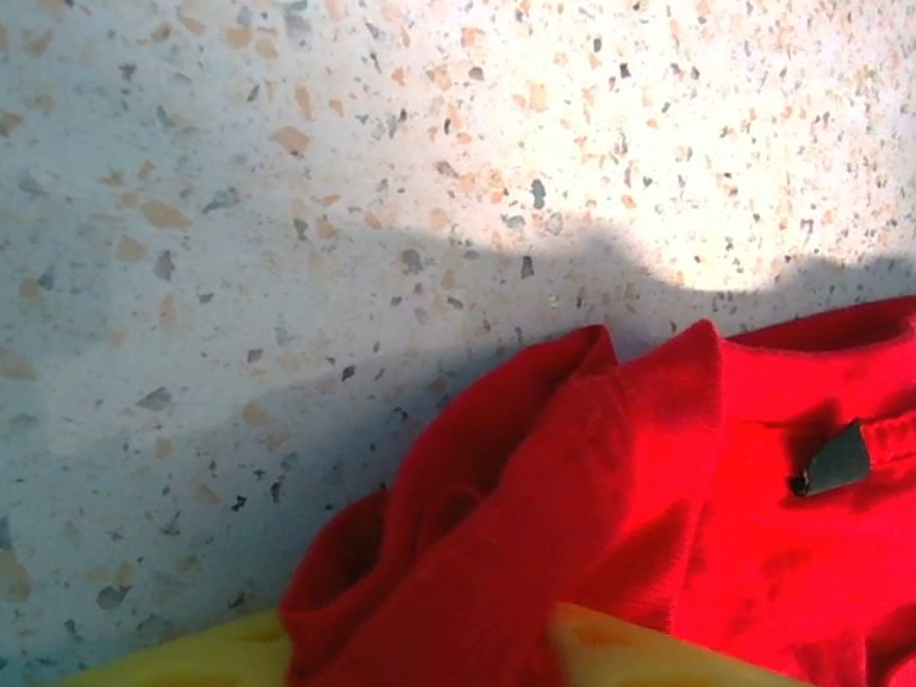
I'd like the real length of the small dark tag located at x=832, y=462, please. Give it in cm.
approximately 1.7 cm
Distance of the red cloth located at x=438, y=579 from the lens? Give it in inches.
approximately 2.8 in
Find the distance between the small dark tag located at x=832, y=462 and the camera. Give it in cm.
approximately 13.4 cm
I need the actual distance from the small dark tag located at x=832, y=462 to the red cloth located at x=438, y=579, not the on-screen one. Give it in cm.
approximately 10.3 cm
